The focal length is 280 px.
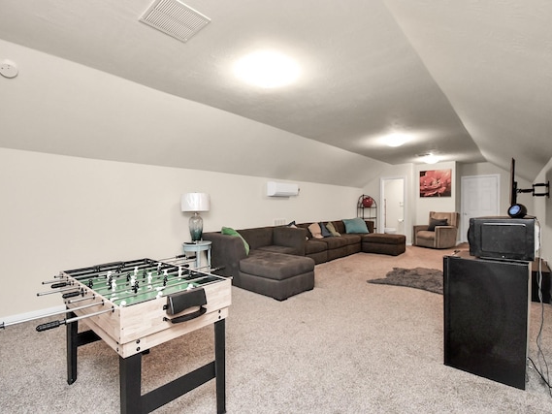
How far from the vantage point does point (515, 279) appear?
1916 mm

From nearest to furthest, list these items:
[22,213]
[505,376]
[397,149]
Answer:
[505,376], [22,213], [397,149]

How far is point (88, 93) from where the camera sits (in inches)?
105

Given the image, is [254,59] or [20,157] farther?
[20,157]

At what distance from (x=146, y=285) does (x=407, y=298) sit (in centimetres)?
317

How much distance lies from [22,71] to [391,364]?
3.76m

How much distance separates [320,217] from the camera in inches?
283

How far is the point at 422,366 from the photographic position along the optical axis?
2142 millimetres

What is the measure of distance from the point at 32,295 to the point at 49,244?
55 centimetres

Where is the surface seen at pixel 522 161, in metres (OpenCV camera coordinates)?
(3.84, -0.71, 4.60)

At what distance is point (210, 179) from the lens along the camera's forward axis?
4689 millimetres

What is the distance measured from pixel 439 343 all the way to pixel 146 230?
11.7 ft

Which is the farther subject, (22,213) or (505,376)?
(22,213)

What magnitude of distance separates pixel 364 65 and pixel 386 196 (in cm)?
738

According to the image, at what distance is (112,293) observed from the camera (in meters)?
1.57

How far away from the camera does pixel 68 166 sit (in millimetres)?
3179

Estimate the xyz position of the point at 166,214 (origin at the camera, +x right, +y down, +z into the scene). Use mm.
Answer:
(-1609, 114, 4082)

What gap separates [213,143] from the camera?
4.14 metres

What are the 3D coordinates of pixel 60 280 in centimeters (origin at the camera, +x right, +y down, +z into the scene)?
(-150, 51, 191)

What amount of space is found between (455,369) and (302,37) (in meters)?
2.63

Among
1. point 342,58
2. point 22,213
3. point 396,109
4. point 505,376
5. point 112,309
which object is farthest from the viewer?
point 396,109

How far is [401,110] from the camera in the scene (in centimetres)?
364

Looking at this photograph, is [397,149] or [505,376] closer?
[505,376]
